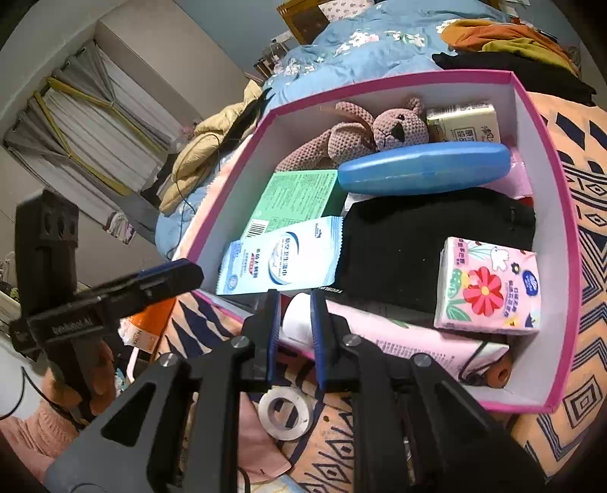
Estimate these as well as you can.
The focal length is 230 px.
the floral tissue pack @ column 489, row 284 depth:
0.091 meters
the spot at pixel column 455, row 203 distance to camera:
0.135 meters
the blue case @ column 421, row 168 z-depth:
0.138 meters
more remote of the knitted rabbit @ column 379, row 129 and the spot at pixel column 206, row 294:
The spot at pixel column 206, row 294
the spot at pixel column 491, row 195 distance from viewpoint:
0.122 meters
